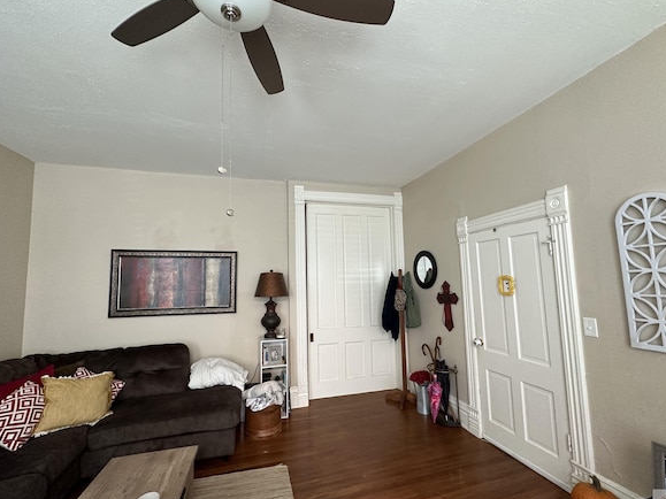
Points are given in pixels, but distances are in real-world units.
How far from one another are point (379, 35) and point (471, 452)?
10.4ft

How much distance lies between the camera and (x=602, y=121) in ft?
6.34

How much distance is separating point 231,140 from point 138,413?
246 centimetres

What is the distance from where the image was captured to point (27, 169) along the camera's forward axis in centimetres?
305

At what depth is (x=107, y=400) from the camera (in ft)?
7.99

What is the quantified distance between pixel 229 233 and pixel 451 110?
2.70m

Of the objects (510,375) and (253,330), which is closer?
(510,375)

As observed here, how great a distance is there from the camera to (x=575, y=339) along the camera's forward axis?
81.0 inches

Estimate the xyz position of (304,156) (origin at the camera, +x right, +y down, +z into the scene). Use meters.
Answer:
(-0.31, -0.98, 3.22)

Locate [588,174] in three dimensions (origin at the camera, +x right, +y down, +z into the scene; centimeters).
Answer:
(166, -49, 201)

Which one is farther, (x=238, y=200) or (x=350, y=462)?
(x=238, y=200)

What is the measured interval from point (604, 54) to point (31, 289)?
202 inches

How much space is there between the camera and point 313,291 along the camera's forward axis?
12.9 feet

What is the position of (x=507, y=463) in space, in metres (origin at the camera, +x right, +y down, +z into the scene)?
(1.40, 1.72, 2.43)

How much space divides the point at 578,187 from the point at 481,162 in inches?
37.0

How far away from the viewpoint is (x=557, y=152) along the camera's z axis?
2201 millimetres

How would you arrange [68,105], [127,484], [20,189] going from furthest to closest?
1. [20,189]
2. [68,105]
3. [127,484]

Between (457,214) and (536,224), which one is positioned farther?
(457,214)

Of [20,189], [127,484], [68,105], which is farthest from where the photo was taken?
[20,189]

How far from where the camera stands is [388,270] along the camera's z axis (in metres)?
4.23

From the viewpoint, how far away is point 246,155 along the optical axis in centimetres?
315

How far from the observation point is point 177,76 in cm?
195

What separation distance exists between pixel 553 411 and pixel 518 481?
0.58 metres
